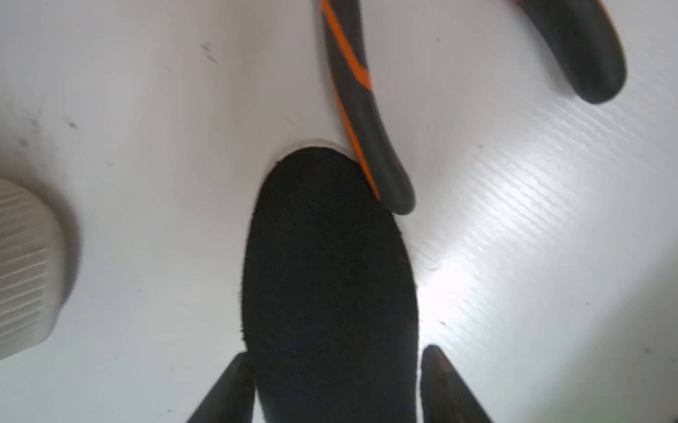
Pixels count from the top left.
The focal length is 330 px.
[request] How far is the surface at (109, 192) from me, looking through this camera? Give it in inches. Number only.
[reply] 6.4
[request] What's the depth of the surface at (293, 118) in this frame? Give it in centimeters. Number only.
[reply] 14.0
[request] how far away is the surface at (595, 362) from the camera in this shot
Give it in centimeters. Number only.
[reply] 15.2
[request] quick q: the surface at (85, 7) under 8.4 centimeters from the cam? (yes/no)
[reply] no
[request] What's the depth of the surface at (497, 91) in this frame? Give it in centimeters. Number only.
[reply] 13.0
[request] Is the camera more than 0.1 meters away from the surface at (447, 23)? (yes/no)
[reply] yes
